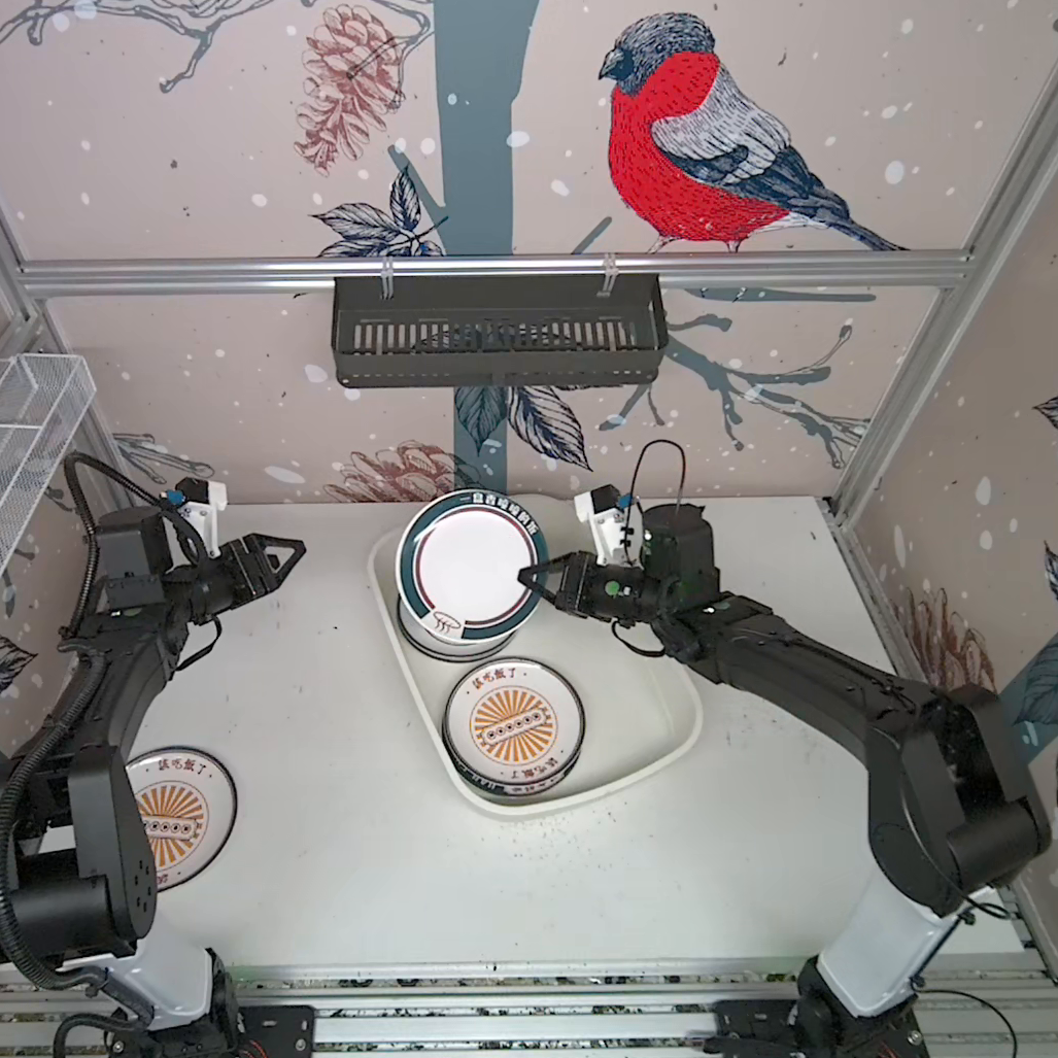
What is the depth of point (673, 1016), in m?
0.781
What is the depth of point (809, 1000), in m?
0.666
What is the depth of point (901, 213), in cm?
90.3
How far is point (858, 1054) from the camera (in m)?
0.684
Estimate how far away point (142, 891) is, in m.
0.493
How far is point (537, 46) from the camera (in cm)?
79.2
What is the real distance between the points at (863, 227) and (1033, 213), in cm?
17.5
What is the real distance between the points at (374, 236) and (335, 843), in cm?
74.7
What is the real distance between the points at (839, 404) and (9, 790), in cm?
115.1
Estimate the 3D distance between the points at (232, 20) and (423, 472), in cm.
63.8
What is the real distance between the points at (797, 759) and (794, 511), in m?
0.457
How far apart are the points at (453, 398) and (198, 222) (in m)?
0.412
